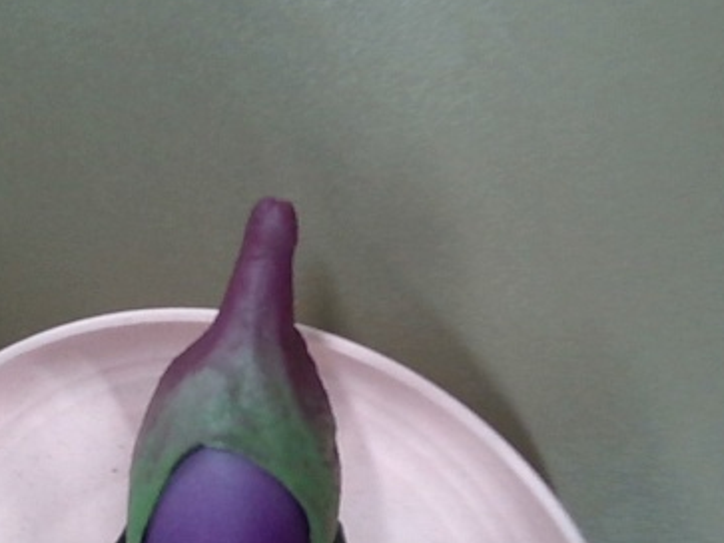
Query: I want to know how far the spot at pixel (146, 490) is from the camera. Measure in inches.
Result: 4.9
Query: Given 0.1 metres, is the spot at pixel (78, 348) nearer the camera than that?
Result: No
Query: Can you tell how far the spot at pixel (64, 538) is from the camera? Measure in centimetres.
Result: 19.3
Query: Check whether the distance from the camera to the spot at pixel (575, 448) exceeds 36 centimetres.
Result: No
